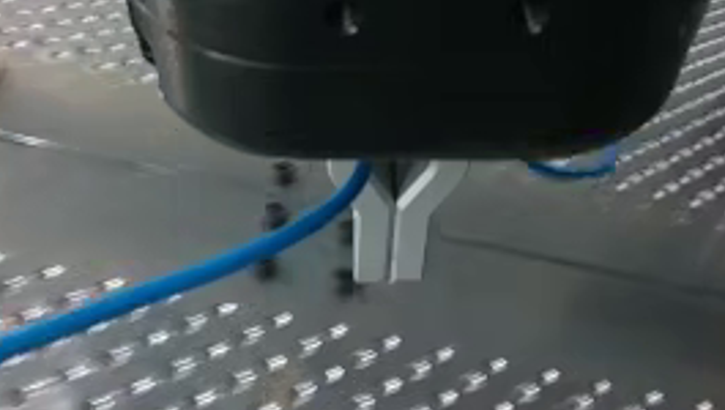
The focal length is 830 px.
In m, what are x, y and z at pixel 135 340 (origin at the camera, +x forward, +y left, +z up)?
(0.265, 0.073, -0.044)

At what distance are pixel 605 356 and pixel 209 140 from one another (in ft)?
0.611

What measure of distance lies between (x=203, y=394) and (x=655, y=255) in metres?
0.225

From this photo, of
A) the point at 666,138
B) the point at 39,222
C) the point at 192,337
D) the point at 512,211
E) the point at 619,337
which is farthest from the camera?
the point at 666,138

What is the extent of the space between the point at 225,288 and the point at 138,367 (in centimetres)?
4.8

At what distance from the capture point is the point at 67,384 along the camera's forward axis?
0.245 metres

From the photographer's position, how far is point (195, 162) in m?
0.348

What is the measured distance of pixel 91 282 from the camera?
27.9cm

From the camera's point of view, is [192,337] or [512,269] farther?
[512,269]

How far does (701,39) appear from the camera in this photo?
621 mm

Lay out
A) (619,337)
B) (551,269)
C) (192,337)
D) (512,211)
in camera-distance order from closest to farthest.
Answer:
(192,337)
(619,337)
(551,269)
(512,211)

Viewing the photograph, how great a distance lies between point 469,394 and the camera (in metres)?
0.285

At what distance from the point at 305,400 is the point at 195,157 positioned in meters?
0.131

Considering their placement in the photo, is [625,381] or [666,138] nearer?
[625,381]

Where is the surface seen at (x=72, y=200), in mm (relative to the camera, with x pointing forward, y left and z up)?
(310, 109, 2)

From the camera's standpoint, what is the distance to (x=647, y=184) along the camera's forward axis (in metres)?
0.431

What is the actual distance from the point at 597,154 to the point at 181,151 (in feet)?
0.721

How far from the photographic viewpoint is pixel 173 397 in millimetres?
252

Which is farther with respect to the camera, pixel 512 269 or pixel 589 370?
pixel 512 269

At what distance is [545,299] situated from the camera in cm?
33.7

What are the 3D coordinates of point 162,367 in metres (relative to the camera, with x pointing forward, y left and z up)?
(0.259, 0.063, -0.051)

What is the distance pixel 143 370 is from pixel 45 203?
8.6 centimetres

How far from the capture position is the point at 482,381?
292 millimetres
